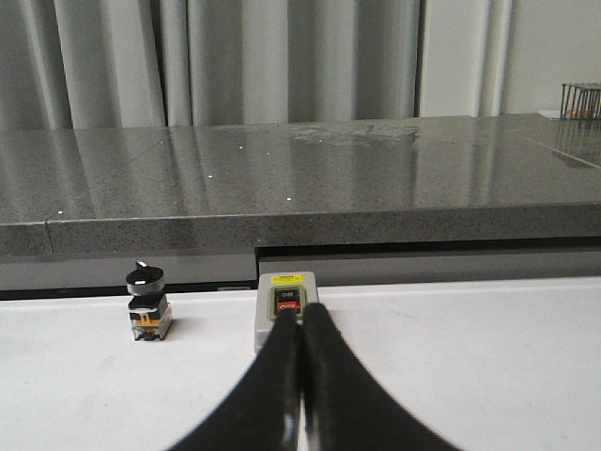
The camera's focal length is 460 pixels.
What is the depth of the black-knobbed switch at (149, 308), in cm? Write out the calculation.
Real size ≈ 7.7 cm
Endpoints: (141, 261), (154, 338)
Apparent size = sqrt((154 - 141)^2 + (338 - 261)^2) = 78 px
Depth = focal length * real size / apparent size = 460 * 7.7 / 78 = 45.4 cm
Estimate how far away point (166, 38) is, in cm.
102.1
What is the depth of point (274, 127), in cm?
105.6
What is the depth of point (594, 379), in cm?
39.2
